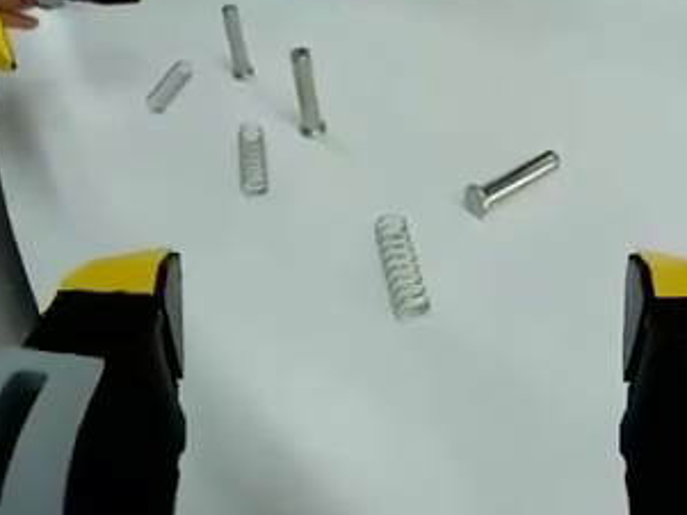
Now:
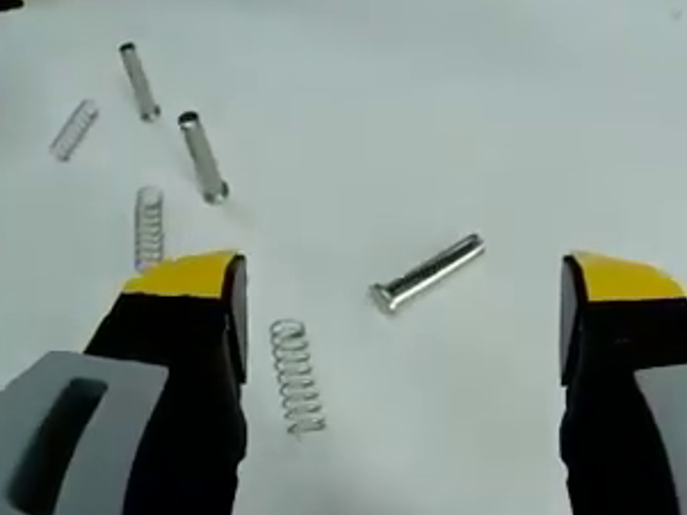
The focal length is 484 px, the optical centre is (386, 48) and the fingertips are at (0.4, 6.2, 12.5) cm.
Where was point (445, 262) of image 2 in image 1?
[528, 169]
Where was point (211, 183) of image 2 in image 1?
[310, 119]
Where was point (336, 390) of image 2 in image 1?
[435, 279]
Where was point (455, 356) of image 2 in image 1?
[541, 246]
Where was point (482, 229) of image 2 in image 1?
[555, 147]
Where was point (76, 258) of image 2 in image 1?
[179, 184]
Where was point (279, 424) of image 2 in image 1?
[386, 310]
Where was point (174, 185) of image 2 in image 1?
[272, 125]
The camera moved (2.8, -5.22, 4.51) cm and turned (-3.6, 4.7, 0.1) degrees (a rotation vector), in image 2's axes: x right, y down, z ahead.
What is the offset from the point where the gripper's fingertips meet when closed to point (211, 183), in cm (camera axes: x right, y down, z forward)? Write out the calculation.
In image 1: (310, 119)
Lens distortion: too large to triangulate
Depth ≈ 24.6 cm
Right of the camera ≈ -9.6 cm
Down from the camera ≈ 7.4 cm
Offset = (right, down, depth) - fingertips = (-9.6, 7.4, 24.6) - (0.4, 6.2, 12.5) = (-10.0, 1.2, 12.1) cm
Would closing now pinch that exact spot? no
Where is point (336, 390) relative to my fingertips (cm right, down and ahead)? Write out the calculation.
In image 1: (435, 279)
Lens distortion: too large to triangulate
Depth ≈ 16.5 cm
Right of the camera ≈ -2.1 cm
Down from the camera ≈ 14.4 cm
Offset = (right, down, depth) - fingertips = (-2.1, 14.4, 16.5) - (0.4, 6.2, 12.5) = (-2.5, 8.2, 4.0) cm
Would closing now pinch that exact spot? no
